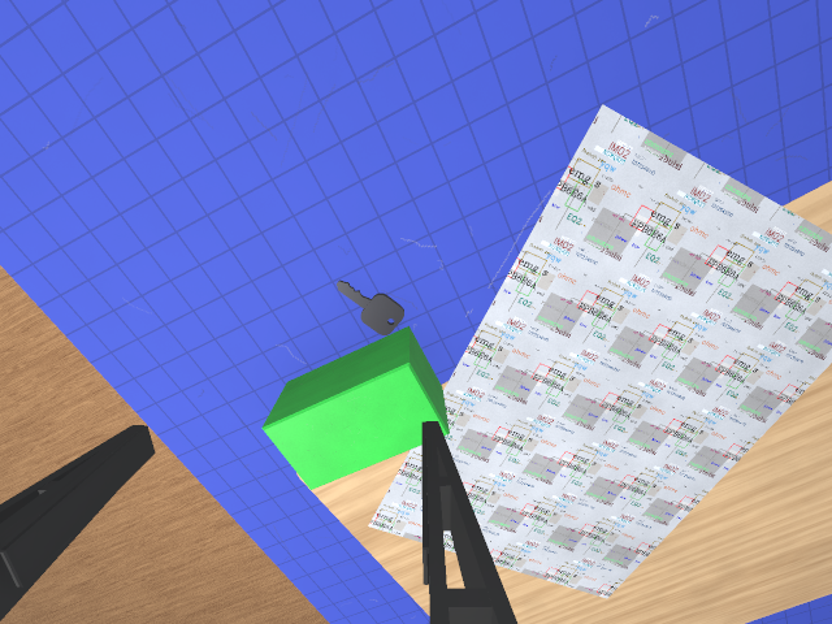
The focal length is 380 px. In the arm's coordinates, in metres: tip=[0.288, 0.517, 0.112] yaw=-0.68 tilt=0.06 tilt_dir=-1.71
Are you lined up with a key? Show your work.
Key: pixel (375, 308)
Spot straight below the gripper: (345, 304)
Error right in the picture ≈ 0.017 m
Error up in the picture ≈ -0.002 m
Picture right, in the arm's axes = (cos(yaw), sin(yaw)) = (cos(-0.68), sin(-0.68)) = (0.778, -0.629)
Picture up, in the arm's axes = (-sin(yaw), cos(yaw)) = (0.629, 0.778)
Move = error right × picture right + error up × picture up = 0.017 × (0.778, -0.629) + (-0.002) × (0.629, 0.778) = (0.012, -0.012) m
Target = tip + move = (0.288, 0.517) + (0.012, -0.012) = (0.300, 0.505) m
Length of the move = √(0.012² + (-0.012)²) = 0.017 m
Lined up (within 0.02 m)? 0.017 < 0.02, so yes
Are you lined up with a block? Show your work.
Block: pixel (356, 410)
Spot straight below the gripper: (345, 304)
Error right in the picture ≈ 0.009 m
Error up in the picture ≈ -0.039 m
Picture right, in the arm's axes = (cos(yaw), sin(yaw)) = (cos(-0.68), sin(-0.68)) = (0.778, -0.629)
Picture up, in the arm's axes = (-sin(yaw), cos(yaw)) = (0.629, 0.778)
Move = error right × picture right + error up × picture up = 0.009 × (0.778, -0.629) + (-0.039) × (0.629, 0.778) = (-0.018, -0.036) m
Target = tip + move = (0.288, 0.517) + (-0.018, -0.036) = (0.270, 0.481) m
Length of the move = √((-0.018)² + (-0.036)²) = 0.040 m
Lined up (within 0.02 m)? 0.040 ≥ 0.02, so no
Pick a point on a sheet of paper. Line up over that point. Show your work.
Sheet of paper: pixel (627, 360)
Spot straight below the gripper: (345, 304)
Error right in the picture ≈ 0.167 m
Error up in the picture ≈ -0.041 m
Picture right, in the arm's axes = (cos(yaw), sin(yaw)) = (cos(-0.68), sin(-0.68)) = (0.778, -0.629)
Picture up, in the arm's axes = (-sin(yaw), cos(yaw)) = (0.629, 0.778)
Move = error right × picture right + error up × picture up = 0.167 × (0.778, -0.629) + (-0.041) × (0.629, 0.778) = (0.104, -0.137) m
Target = tip + move = (0.288, 0.517) + (0.104, -0.137) = (0.392, 0.380) m
Length of the move = √(0.104² + (-0.137)²) = 0.172 m
Already lined up (within 0.02 m)? 0.172 ≥ 0.02, so no
